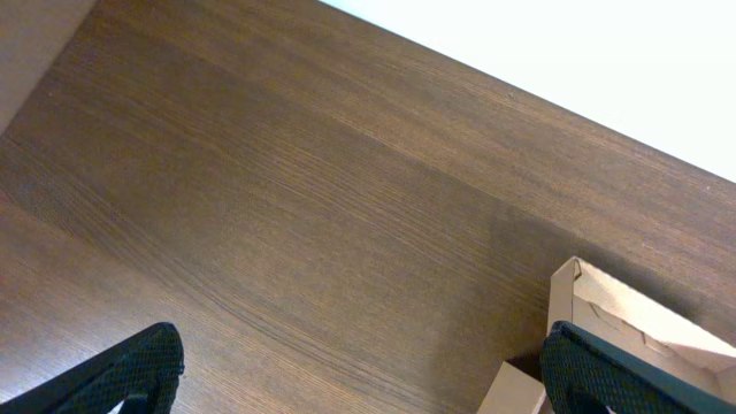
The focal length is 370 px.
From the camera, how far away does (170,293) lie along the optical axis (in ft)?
1.442

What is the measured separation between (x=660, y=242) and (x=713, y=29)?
0.246 m

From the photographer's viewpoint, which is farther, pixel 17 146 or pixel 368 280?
pixel 17 146

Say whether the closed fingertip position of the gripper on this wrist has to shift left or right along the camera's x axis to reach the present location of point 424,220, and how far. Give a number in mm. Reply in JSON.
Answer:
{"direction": "right", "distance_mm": 69}

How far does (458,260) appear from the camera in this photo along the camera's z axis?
1.461 ft

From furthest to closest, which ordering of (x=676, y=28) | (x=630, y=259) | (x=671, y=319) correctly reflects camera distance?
(x=630, y=259) > (x=671, y=319) > (x=676, y=28)

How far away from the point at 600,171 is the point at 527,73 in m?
0.155

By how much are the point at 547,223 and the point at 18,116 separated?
69.3cm

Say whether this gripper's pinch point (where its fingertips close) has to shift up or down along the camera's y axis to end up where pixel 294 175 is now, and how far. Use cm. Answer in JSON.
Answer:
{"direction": "up", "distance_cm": 7.5}

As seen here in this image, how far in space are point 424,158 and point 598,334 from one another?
270mm

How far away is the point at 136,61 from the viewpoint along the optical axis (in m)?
0.501

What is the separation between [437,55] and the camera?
499 millimetres

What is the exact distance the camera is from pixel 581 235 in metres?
0.450

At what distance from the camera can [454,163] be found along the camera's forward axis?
1.540 ft

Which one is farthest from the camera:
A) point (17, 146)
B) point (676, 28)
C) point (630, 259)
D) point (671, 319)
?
point (17, 146)

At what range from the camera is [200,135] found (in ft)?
1.571

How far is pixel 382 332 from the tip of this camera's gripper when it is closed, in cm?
35.2

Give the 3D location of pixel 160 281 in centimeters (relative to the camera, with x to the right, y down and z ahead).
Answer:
(-24.9, 8.7, 44.2)

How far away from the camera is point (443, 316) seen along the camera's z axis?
433 mm

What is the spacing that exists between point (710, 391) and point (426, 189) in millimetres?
390

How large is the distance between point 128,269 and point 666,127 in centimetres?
65.9

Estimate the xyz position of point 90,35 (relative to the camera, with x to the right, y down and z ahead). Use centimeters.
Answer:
(-38.5, -23.9, 50.9)

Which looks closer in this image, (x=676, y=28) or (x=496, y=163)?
(x=676, y=28)

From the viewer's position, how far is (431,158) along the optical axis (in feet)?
1.545

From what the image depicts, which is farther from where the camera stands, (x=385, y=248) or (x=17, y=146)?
(x=17, y=146)

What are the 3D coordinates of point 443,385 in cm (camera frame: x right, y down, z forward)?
(8.3, 20.0, 41.8)

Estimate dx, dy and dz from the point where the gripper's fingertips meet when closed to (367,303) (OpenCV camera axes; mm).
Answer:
(-1, 77, 341)
